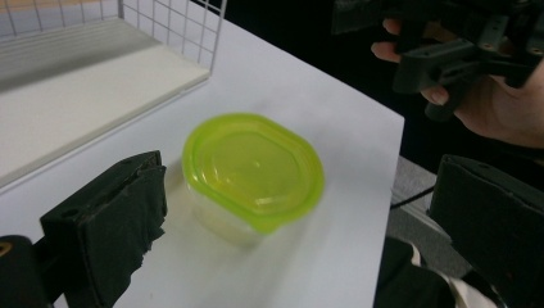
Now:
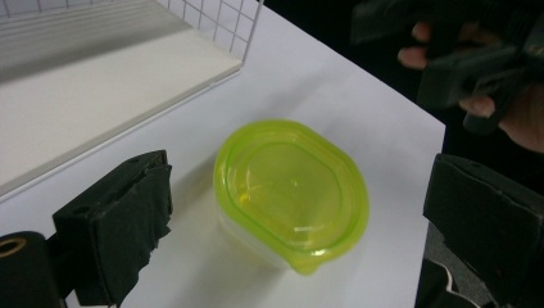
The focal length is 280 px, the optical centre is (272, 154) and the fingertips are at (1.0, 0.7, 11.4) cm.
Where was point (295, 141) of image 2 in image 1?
[256, 130]
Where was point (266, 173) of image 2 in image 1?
[231, 159]
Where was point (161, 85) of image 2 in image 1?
[134, 94]
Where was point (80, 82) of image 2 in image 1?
[58, 94]
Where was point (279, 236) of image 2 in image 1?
[247, 207]
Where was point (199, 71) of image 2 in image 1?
[169, 80]
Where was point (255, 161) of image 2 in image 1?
[220, 148]
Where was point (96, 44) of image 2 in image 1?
[71, 61]
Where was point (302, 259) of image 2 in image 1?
[265, 222]
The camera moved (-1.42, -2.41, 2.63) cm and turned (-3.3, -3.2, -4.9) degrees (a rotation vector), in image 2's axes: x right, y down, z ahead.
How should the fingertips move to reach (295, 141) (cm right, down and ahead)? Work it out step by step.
Match in image 1: (256, 130)
Lens distortion: small
With the camera's turn undone = (256, 130) rotated by (3.3, 3.2, 4.9) degrees = (274, 113)
Disparity in y = 113 - 141 = -28 px
Pixels from centre = 113 - 154 = -41 px
Depth = (focal length * move down - pixels from centre * move ahead) / disparity = (280 * (-2.41) - (-41) * 2.63) / (-28) = (-674.8 - (-107.83)) / (-28) = -566.97 / (-28) = 20.2 cm
Right of the camera = (x - centre x) * depth / focal length = (295 - 272) * 20.2 / 280 = 1.7 cm
Down from the camera = (y - centre y) * depth / focal length = (141 - 154) * 20.2 / 280 = -0.9 cm
Offset = (right, down, depth) - fingertips = (1.7, -0.9, 20.2) - (1.0, 0.7, 11.4) = (0.7, -1.6, 8.8) cm
Is that point where the fingertips would close? no
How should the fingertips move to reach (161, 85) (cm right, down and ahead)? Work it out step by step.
Match in image 1: (134, 94)
Lens distortion: small
With the camera's turn undone = (134, 94) rotated by (3.3, 3.2, 4.9) degrees = (157, 68)
Disparity in y = 68 - 85 = -17 px
Pixels from centre = 68 - 154 = -86 px
Depth = (focal length * move down - pixels from centre * move ahead) / disparity = (280 * (-2.41) - (-86) * 2.63) / (-17) = (-674.8 - (-226.18)) / (-17) = -448.62 / (-17) = 26.4 cm
Right of the camera ~ -10.6 cm
Down from the camera ~ -6.6 cm
Offset = (right, down, depth) - fingertips = (-10.6, -6.6, 26.4) - (1.0, 0.7, 11.4) = (-11.6, -7.3, 15.0) cm
Is that point where the fingertips would close? no
